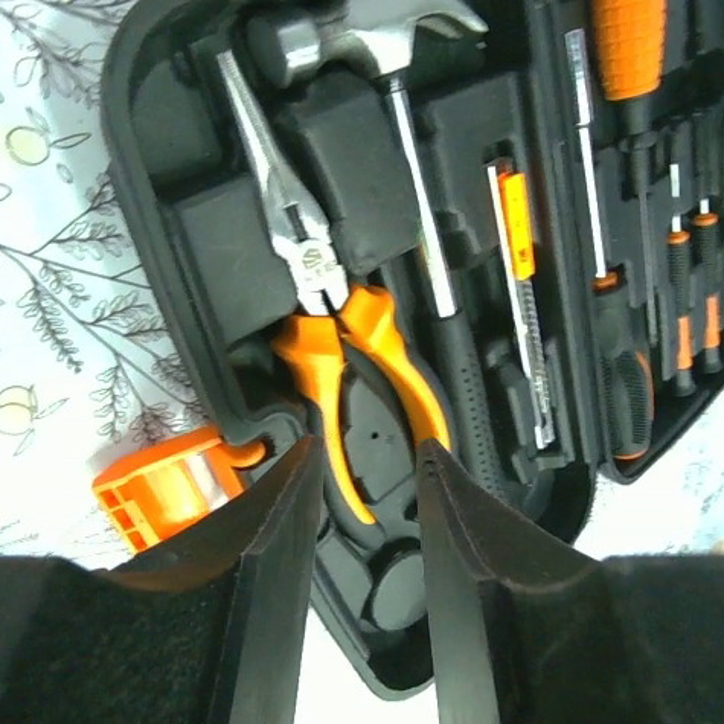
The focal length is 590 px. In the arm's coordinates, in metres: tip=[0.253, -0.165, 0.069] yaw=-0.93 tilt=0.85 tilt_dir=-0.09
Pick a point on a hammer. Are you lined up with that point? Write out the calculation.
Hammer: pixel (366, 34)
Where the gripper would land if lowered straight down: (304, 414)
Error right in the image ≈ 0.022 m
Error up in the image ≈ 0.103 m
Image right, in the arm's axes = (cos(yaw), sin(yaw)) = (cos(-0.93), sin(-0.93)) = (0.598, -0.802)
Image up, in the arm's axes = (-sin(yaw), cos(yaw)) = (0.802, 0.598)
Move = error right × image right + error up × image up = 0.022 × (0.598, -0.802) + 0.103 × (0.802, 0.598) = (0.096, 0.044) m
New position = tip + move = (0.253, -0.165) + (0.096, 0.044) = (0.349, -0.121) m
Distance to move = √(0.096² + 0.044²) = 0.106 m
Lined up (within 0.02 m)? 0.106 ≥ 0.02, so no
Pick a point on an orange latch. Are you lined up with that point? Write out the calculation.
Orange latch: pixel (153, 496)
Where the gripper would land if lowered straight down: (304, 414)
Error right in the image ≈ -0.040 m
Error up in the image ≈ -0.022 m
Image right, in the arm's axes = (cos(yaw), sin(yaw)) = (cos(-0.93), sin(-0.93)) = (0.598, -0.802)
Image up, in the arm's axes = (-sin(yaw), cos(yaw)) = (0.802, 0.598)
Move = error right × image right + error up × image up = -0.040 × (0.598, -0.802) + (-0.022) × (0.802, 0.598) = (-0.042, 0.019) m
New position = tip + move = (0.253, -0.165) + (-0.042, 0.019) = (0.211, -0.146) m
Distance to move = √((-0.042)² + 0.019²) = 0.046 m
Lined up (within 0.02 m)? 0.046 ≥ 0.02, so no
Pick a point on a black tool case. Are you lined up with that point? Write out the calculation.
Black tool case: pixel (491, 95)
Where the gripper would land if lowered straight down: (304, 414)
Error right in the image ≈ 0.070 m
Error up in the image ≈ 0.092 m
Image right, in the arm's axes = (cos(yaw), sin(yaw)) = (cos(-0.93), sin(-0.93)) = (0.598, -0.802)
Image up, in the arm's axes = (-sin(yaw), cos(yaw)) = (0.802, 0.598)
Move = error right × image right + error up × image up = 0.070 × (0.598, -0.802) + 0.092 × (0.802, 0.598) = (0.116, -0.001) m
New position = tip + move = (0.253, -0.165) + (0.116, -0.001) = (0.369, -0.166) m
Distance to move = √(0.116² + (-0.001)²) = 0.116 m
Lined up (within 0.02 m)? 0.116 ≥ 0.02, so no
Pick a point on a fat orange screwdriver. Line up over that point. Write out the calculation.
Fat orange screwdriver: pixel (630, 26)
Where the gripper would land if lowered straight down: (304, 414)
Error right in the image ≈ 0.139 m
Error up in the image ≈ 0.123 m
Image right, in the arm's axes = (cos(yaw), sin(yaw)) = (cos(-0.93), sin(-0.93)) = (0.598, -0.802)
Image up, in the arm's axes = (-sin(yaw), cos(yaw)) = (0.802, 0.598)
Move = error right × image right + error up × image up = 0.139 × (0.598, -0.802) + 0.123 × (0.802, 0.598) = (0.182, -0.038) m
New position = tip + move = (0.253, -0.165) + (0.182, -0.038) = (0.435, -0.203) m
Distance to move = √(0.182² + (-0.038)²) = 0.186 m
Lined up before the move (within 0.02 m)? 0.186 ≥ 0.02, so no
